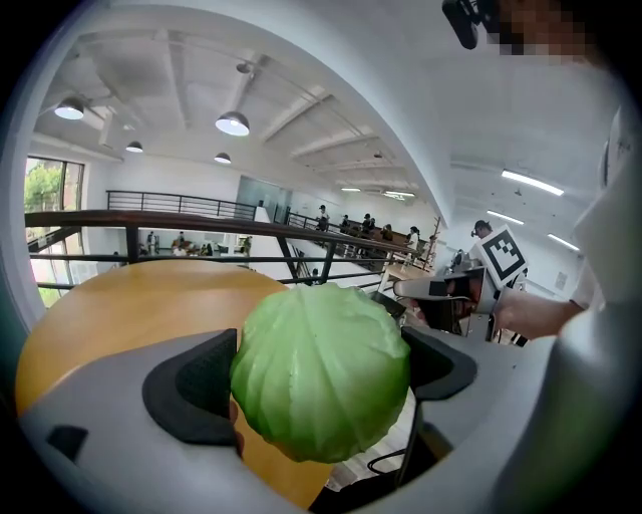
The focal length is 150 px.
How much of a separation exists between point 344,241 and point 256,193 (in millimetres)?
5677

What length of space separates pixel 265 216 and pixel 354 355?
544.3 centimetres

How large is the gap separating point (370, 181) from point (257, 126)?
4.62 m

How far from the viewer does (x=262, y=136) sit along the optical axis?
441.1cm

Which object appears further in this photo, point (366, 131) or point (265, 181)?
point (265, 181)

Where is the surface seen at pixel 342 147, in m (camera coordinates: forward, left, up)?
(4.162, -0.694, 3.396)

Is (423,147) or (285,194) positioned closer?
(423,147)

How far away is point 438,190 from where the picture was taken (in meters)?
2.65

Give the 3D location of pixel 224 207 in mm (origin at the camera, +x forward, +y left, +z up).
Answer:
(4867, 3512, 1738)

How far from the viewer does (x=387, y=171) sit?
4.66m

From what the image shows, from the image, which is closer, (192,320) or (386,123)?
(192,320)

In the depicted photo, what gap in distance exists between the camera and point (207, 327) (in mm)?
344

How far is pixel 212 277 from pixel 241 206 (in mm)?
5736

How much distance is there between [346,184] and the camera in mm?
6546

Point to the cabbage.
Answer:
(321, 382)

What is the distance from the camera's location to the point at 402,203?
554.1 centimetres

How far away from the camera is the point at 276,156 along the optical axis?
536.3 cm

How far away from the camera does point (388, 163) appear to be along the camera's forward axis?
13.317 ft
